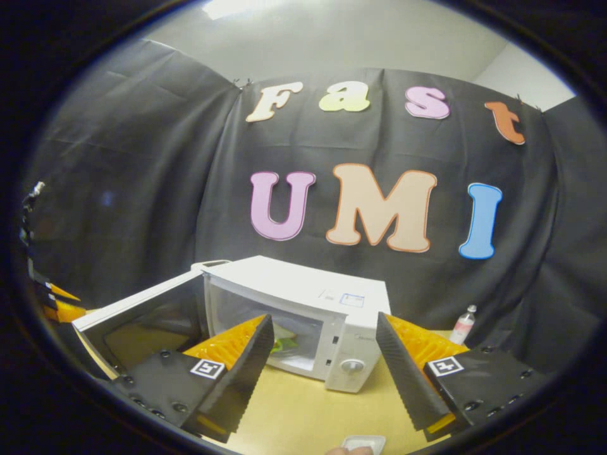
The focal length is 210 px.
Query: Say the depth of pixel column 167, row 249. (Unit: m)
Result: 0.800 m
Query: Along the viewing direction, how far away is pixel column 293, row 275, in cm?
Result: 49.2 cm
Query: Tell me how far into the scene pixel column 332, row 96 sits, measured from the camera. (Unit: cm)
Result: 70.5 cm
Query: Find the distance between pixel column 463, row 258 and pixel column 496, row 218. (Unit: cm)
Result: 21.4 cm
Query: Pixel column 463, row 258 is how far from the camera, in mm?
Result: 530 mm
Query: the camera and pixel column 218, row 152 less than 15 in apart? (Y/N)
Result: N
